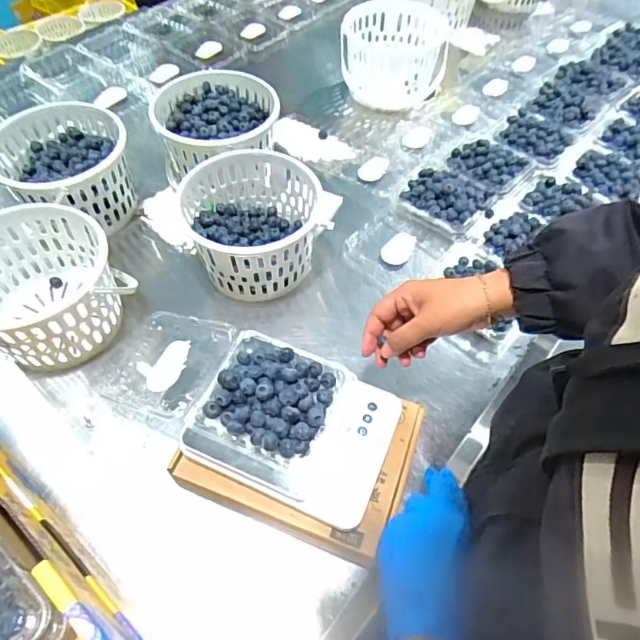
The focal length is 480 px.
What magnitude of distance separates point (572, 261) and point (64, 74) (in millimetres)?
1071

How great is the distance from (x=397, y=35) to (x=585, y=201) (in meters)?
0.53

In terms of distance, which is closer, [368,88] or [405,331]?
[405,331]

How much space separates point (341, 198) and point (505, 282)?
411mm

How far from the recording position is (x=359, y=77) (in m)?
0.88

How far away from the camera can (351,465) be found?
460mm

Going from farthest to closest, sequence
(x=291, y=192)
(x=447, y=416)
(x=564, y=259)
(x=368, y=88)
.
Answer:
(x=368, y=88)
(x=291, y=192)
(x=447, y=416)
(x=564, y=259)

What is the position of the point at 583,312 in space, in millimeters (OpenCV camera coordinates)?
(204, -6, 372)

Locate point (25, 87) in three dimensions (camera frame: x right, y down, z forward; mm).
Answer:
(-586, -462, 959)

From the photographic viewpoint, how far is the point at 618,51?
1.00 meters

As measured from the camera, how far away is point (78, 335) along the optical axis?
552 millimetres

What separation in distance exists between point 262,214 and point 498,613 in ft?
1.82

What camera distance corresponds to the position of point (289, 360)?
469 mm

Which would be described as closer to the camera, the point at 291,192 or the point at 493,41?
the point at 291,192

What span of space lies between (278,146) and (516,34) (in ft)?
2.29

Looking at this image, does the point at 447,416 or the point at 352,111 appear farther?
the point at 352,111

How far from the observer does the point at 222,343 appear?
1.653 feet

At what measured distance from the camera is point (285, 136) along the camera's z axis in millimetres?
831

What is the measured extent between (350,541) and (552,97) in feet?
2.82

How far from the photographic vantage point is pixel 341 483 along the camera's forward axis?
1.488 ft

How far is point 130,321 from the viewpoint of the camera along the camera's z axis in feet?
2.09

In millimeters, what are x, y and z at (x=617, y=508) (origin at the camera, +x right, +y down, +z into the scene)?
(103, 65, 167)

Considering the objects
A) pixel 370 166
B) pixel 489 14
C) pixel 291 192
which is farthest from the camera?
pixel 489 14
